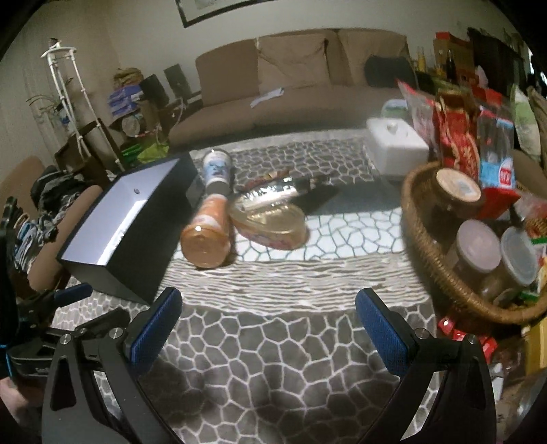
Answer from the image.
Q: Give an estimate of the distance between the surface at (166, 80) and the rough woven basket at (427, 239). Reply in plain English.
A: It comes to 228.8 cm.
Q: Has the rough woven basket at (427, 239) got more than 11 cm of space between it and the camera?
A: Yep.
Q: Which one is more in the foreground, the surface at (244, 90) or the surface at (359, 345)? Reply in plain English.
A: The surface at (359, 345) is nearer the lens.
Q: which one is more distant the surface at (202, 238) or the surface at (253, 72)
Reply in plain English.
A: That would be the surface at (253, 72).
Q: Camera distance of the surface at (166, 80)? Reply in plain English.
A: The depth is 151.0 cm.
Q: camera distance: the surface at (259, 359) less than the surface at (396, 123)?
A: Yep.
